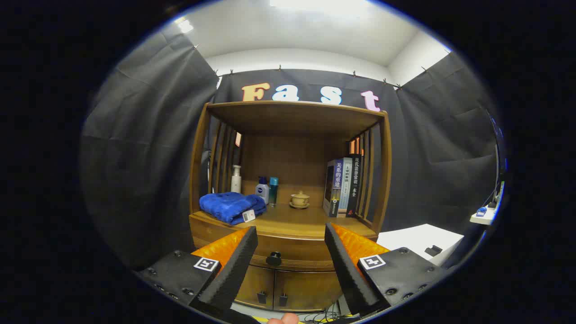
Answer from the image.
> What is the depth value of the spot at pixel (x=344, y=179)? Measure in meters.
Looks like 0.513 m.
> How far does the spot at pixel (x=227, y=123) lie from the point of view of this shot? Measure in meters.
It's 0.536 m away.
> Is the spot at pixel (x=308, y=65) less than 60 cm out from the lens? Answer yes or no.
no
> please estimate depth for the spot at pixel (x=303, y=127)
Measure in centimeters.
Roughly 56.1 cm from the viewpoint.
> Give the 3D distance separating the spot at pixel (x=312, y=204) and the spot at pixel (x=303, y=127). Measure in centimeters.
That's roughly 42.1 cm.
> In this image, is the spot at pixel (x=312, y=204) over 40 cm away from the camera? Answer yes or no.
yes
